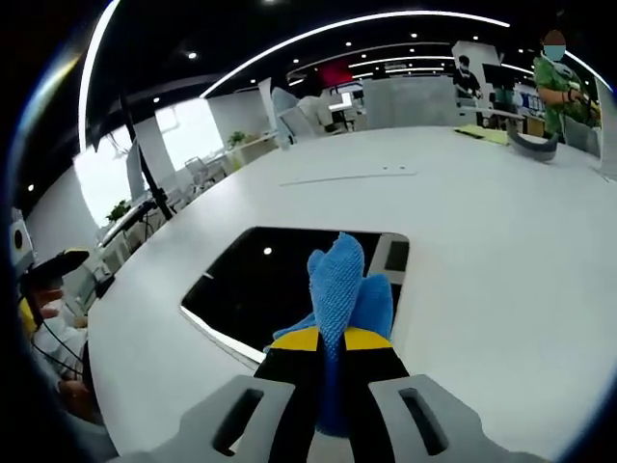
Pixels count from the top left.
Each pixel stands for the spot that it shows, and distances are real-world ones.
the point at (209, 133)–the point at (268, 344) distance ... 217.0 inches
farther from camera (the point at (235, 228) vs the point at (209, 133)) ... the point at (209, 133)
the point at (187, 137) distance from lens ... 143.1 inches
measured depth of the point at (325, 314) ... 3.9 inches
